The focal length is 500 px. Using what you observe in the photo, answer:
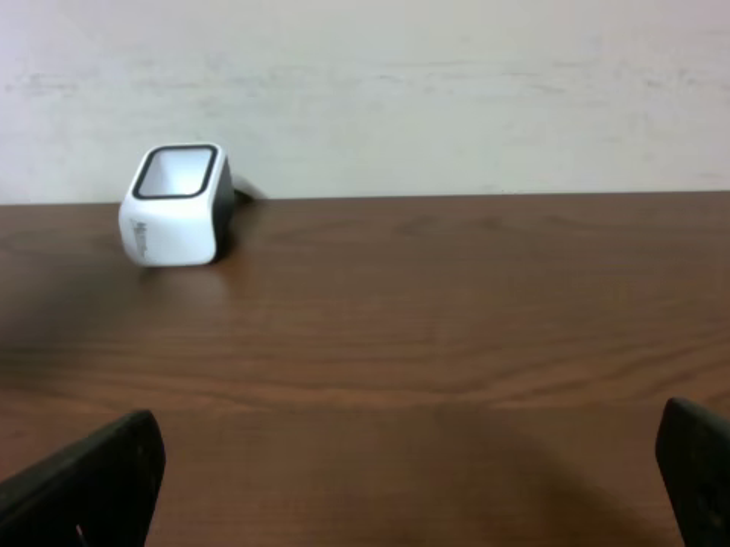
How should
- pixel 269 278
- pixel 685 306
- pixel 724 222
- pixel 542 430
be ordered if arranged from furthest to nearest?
pixel 724 222
pixel 269 278
pixel 685 306
pixel 542 430

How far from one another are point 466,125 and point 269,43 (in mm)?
237

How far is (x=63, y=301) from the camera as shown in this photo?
1.509 feet

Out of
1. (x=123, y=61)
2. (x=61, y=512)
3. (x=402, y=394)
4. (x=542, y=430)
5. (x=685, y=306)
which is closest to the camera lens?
(x=61, y=512)

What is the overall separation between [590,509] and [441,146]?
0.44m

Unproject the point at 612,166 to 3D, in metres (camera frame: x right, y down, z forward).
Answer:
(0.304, -0.132, 0.583)

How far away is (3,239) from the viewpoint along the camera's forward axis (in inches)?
22.92

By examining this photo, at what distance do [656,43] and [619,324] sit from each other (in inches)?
13.47

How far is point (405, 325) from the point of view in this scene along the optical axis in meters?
0.39

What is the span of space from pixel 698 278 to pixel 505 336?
0.20 metres

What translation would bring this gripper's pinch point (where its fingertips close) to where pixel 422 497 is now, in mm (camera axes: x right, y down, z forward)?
(25, 87, 170)

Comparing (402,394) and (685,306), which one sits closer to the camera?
(402,394)

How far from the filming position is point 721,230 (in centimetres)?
49.8

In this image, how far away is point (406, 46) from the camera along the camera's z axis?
534 millimetres

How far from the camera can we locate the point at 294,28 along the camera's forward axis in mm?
533

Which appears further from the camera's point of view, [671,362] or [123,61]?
[123,61]

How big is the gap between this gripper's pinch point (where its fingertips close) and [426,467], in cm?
20.4

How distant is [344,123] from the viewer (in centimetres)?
58.2

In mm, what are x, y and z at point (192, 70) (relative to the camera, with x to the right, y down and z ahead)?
(-192, -228, 564)

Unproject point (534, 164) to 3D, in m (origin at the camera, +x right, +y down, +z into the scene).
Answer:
(0.208, -0.133, 0.589)

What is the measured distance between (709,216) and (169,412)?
1.884 feet

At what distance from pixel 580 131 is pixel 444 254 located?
0.795ft

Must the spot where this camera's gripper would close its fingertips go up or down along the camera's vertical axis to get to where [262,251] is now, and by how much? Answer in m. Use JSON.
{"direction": "up", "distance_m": 0.057}

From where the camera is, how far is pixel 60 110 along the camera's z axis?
0.60 meters

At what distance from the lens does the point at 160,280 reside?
1.576ft

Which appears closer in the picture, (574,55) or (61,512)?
(61,512)

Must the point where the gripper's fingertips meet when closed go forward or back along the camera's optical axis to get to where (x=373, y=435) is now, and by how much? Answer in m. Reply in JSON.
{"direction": "forward", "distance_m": 0.209}
